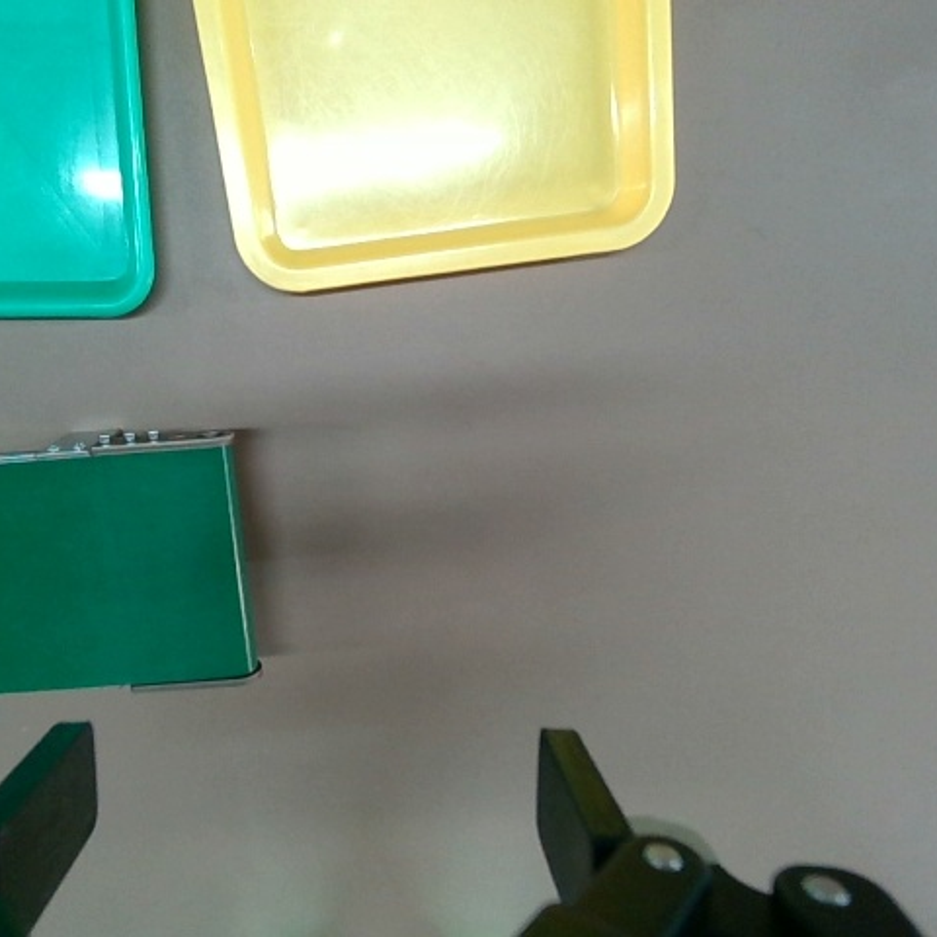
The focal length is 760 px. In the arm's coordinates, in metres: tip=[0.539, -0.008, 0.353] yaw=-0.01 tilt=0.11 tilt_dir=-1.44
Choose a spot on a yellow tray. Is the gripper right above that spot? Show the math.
Yellow tray: at (446, 139)
Where the gripper would land: (343, 440)
Gap right in the picture: about 0.068 m
Gap up in the picture: about 0.189 m
Picture right, in the arm's axes = (cos(yaw), sin(yaw)) = (cos(-0.01), sin(-0.01)) = (1.000, -0.010)
Picture up, in the arm's axes = (-sin(yaw), cos(yaw)) = (0.010, 1.000)
Move = gap right * picture right + gap up * picture up = 0.068 * (1.000, -0.010) + 0.189 * (0.010, 1.000) = (0.070, 0.188) m
Target = tip + move = (0.539, -0.008) + (0.070, 0.188) = (0.609, 0.180) m
Length of the move = sqrt(0.070^2 + 0.188^2) = 0.201 m
Lined up (within 0.02 m)? 0.201 >= 0.02, so no
